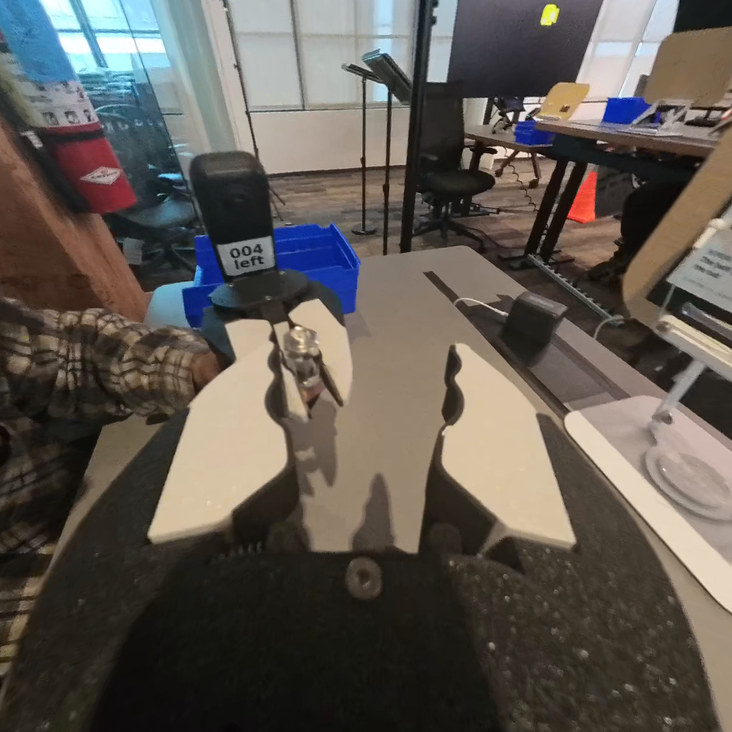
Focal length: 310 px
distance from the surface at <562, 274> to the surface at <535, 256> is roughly 23 cm
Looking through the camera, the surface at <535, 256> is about 236 cm away.
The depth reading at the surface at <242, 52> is 358 cm.
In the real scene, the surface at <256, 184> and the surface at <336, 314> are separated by 10 cm, point to point.
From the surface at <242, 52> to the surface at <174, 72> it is 83 cm.
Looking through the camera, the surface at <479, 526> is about 6 cm away.
